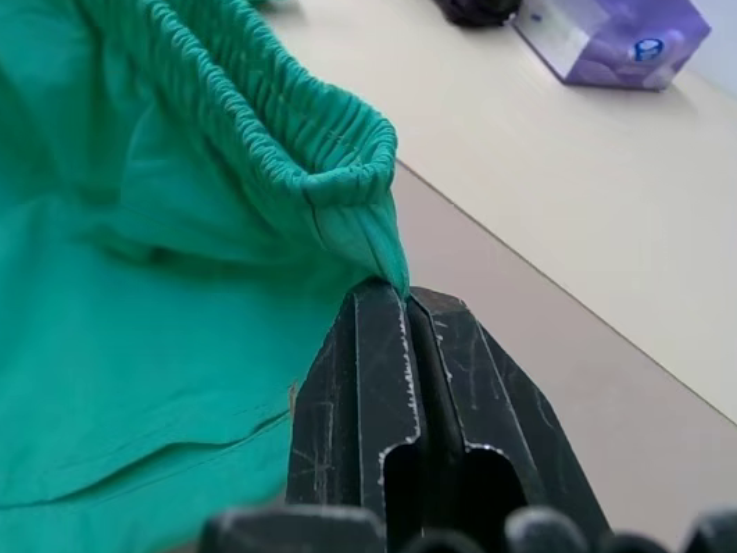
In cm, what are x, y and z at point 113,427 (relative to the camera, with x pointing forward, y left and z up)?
(15.2, 7.1, -4.2)

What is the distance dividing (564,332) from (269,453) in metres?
0.155

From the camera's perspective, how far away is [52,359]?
6.29 inches

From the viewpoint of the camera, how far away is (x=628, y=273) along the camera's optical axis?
0.293m

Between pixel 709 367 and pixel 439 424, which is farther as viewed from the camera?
pixel 709 367

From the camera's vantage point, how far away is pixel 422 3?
17.38 inches

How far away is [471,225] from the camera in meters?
0.280

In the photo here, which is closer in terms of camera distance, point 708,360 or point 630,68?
point 708,360

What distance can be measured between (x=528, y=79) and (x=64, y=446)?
0.383m

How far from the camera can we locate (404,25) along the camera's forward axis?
406 mm

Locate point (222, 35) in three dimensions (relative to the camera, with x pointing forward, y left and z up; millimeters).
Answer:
(106, 28, 47)

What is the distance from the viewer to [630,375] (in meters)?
0.246

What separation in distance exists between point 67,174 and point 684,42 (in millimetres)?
450

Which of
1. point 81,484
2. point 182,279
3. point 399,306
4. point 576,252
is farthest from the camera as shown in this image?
point 576,252

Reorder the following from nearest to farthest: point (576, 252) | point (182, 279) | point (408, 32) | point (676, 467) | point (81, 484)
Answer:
point (81, 484) → point (182, 279) → point (676, 467) → point (576, 252) → point (408, 32)

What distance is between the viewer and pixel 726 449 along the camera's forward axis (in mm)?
235

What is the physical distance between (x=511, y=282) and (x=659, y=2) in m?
0.307

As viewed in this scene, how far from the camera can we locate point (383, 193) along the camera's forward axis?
0.287 feet

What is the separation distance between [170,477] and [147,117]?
9.3 cm

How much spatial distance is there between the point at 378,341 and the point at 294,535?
27mm

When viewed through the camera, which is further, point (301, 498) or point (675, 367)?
point (675, 367)

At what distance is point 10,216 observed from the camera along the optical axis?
17.9 centimetres

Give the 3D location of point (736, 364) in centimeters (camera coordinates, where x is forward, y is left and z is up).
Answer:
(27.0, -18.1, -4.3)
